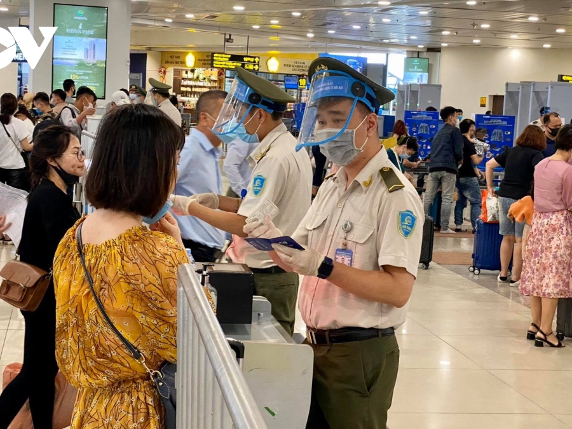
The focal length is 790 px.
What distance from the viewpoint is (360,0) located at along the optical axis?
658 inches

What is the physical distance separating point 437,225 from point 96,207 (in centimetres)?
1039

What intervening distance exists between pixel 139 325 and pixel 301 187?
1.63m

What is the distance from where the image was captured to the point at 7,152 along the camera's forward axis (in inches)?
340

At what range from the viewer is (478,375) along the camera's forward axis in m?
5.37

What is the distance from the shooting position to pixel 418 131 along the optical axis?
49.8 feet

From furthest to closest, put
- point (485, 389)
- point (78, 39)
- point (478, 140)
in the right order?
point (78, 39) → point (478, 140) → point (485, 389)

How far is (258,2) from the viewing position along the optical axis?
17.8 metres

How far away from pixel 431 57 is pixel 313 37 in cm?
500

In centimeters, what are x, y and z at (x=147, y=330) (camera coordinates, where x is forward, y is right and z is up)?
(184, -32, -27)

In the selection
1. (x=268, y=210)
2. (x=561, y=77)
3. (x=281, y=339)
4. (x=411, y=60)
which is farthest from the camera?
(x=411, y=60)

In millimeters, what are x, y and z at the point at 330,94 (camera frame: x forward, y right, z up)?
(2457, 139, 373)

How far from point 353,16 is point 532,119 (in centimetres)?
707

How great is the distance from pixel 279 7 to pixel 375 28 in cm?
515

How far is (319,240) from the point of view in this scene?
2508 millimetres

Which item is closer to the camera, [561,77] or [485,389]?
[485,389]

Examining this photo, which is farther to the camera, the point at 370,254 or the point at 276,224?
the point at 276,224

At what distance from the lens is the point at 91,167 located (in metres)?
1.93

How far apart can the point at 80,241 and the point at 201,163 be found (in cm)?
248

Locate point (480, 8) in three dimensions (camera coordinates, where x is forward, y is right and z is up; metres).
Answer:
(17.18, 4.23, 4.47)

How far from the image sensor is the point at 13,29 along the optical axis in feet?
57.0

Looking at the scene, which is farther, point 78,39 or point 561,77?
point 561,77

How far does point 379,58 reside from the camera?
111 feet
